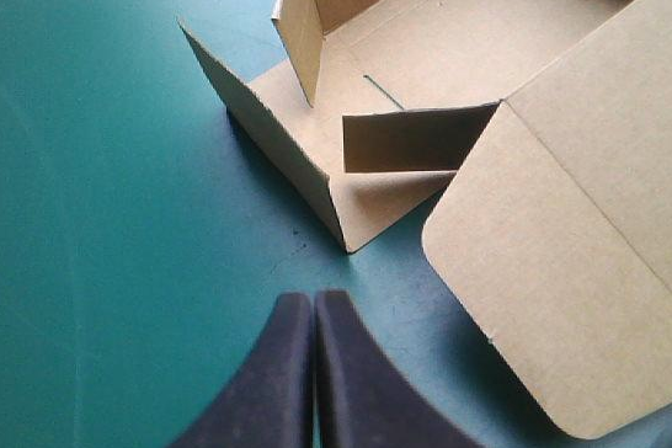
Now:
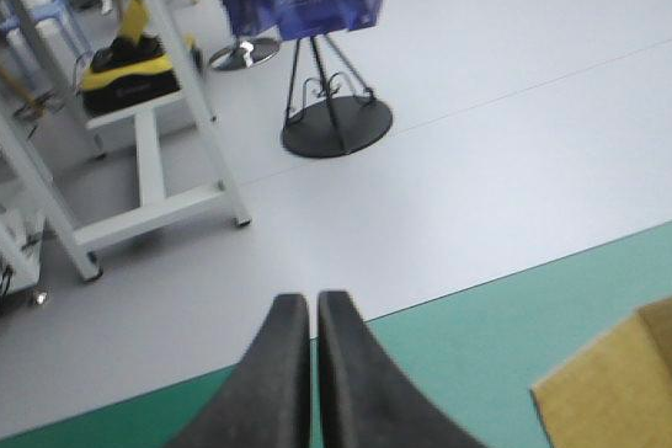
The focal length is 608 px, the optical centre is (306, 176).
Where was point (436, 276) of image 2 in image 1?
out of view
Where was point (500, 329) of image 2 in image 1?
out of view
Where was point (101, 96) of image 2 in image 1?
out of view
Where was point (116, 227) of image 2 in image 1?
out of view
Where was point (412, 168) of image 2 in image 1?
out of view
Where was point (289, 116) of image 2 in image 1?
out of view
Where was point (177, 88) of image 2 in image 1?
out of view
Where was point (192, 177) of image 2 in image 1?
out of view
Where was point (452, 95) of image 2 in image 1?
out of view
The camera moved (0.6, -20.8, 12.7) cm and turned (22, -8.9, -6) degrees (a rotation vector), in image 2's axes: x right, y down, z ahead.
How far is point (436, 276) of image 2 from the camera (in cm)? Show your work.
Same point in image 1: out of view, so can't triangulate
Depth by eye ≈ 175.3 cm
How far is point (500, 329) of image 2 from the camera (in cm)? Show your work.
Same point in image 1: out of view, so can't triangulate
Depth by eye ≈ 57.8 cm
